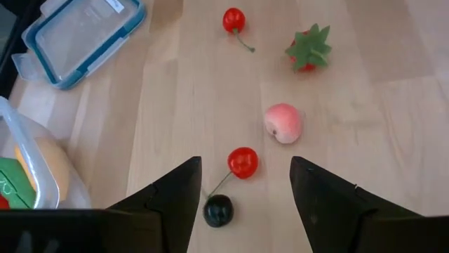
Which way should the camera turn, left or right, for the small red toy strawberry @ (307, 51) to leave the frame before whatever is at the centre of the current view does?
left
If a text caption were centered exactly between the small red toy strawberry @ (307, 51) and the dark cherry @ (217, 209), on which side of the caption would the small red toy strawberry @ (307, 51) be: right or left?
right
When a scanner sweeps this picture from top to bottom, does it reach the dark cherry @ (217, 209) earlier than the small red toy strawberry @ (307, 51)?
no
